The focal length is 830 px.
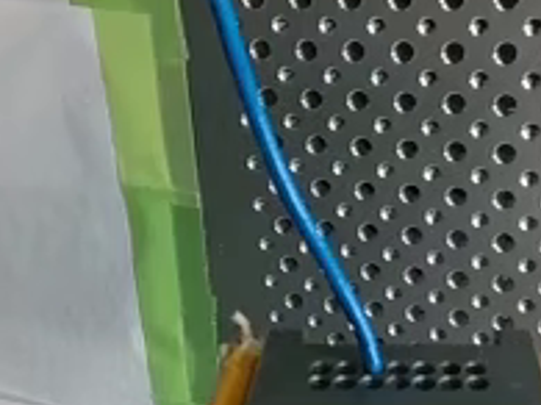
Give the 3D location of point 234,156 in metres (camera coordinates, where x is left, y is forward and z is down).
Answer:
(0.016, 0.377, -0.020)

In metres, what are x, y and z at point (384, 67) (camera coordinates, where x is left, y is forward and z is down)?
(-0.045, 0.332, -0.053)

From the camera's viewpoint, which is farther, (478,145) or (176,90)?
(176,90)

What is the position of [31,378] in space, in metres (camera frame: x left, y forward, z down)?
(0.138, 0.508, 0.104)

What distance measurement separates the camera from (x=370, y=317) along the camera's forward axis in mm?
385

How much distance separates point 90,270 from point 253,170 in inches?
4.72

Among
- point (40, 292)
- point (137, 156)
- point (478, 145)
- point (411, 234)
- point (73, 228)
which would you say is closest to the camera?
point (478, 145)

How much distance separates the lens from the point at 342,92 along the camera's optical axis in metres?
0.342

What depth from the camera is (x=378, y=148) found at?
13.65 inches

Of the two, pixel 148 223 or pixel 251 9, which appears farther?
pixel 148 223

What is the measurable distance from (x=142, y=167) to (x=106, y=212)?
3.7 centimetres

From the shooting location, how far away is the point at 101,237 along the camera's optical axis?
43.1cm

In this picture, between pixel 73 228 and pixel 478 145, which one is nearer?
pixel 478 145

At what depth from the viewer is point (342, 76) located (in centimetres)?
33.9

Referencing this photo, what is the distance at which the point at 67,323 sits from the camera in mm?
471

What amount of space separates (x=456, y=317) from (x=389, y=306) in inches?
1.22

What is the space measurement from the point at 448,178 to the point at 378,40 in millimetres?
63

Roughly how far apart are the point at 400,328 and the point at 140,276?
0.134 metres

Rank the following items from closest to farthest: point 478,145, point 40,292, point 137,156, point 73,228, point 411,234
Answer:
point 478,145
point 411,234
point 137,156
point 73,228
point 40,292

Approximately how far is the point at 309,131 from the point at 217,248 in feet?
0.264

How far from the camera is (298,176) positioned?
0.367 meters

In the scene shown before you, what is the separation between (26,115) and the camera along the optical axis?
41.6 cm

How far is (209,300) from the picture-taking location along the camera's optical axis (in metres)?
0.418
